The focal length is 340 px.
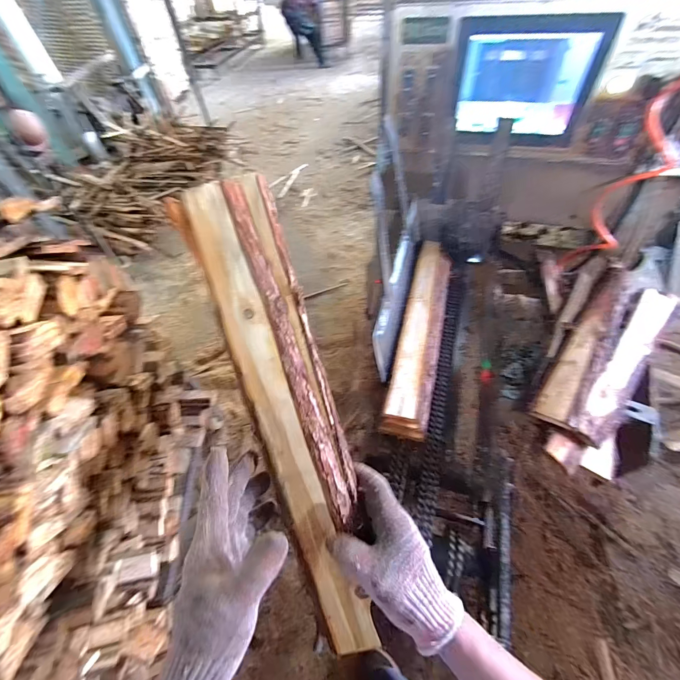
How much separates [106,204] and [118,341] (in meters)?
1.914

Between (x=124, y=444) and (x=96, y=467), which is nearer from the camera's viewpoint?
(x=96, y=467)

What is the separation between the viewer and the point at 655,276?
1110 mm

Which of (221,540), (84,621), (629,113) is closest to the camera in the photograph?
(221,540)

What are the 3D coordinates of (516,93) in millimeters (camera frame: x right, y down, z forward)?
(393, -550, 757)

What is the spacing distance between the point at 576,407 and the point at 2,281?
993 mm

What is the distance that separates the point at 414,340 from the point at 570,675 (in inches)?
46.50

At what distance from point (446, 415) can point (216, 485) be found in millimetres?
512

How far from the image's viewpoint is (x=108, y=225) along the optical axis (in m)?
2.242

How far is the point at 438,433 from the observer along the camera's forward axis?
27.04 inches

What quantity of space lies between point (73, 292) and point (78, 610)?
705 millimetres

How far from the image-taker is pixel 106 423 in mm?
780

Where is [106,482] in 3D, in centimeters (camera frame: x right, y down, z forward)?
(-56.3, 34.3, 81.6)

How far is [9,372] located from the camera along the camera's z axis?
55.6cm

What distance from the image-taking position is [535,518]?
1296 millimetres

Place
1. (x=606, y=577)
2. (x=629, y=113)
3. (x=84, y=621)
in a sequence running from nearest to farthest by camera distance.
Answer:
(x=629, y=113)
(x=84, y=621)
(x=606, y=577)

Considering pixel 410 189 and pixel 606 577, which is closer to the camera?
pixel 410 189

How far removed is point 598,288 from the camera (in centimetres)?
75.9

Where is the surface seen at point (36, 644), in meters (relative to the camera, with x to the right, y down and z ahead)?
(-0.590, 0.593, 0.660)

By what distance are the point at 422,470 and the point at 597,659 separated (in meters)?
1.054

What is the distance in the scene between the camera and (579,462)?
56.2 centimetres

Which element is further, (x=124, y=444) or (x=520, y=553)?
(x=520, y=553)

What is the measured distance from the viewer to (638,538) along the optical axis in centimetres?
123.4
